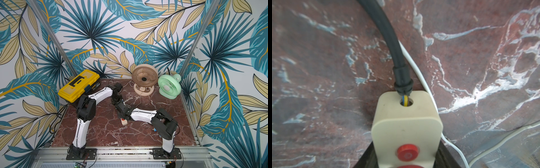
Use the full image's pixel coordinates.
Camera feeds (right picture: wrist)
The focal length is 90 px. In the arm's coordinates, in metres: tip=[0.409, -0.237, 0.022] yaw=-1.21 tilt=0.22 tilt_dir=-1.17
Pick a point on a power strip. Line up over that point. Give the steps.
Power strip: at (407, 131)
Spot straight below the gripper: (405, 136)
Error right in the picture ≈ -0.004 m
Error up in the picture ≈ 0.034 m
Picture right, in the arm's axes = (cos(yaw), sin(yaw)) = (cos(-1.21), sin(-1.21)) = (0.353, -0.936)
Picture up, in the arm's axes = (-sin(yaw), cos(yaw)) = (0.936, 0.353)
Move = error right × picture right + error up × picture up = -0.004 × (0.353, -0.936) + 0.034 × (0.936, 0.353) = (0.030, 0.016) m
Goal = tip + move = (0.409, -0.237) + (0.030, 0.016) = (0.439, -0.221) m
Distance to move = √(0.030² + 0.016²) = 0.034 m
Lined up before moving (within 0.02 m)? 0.034 ≥ 0.02, so no
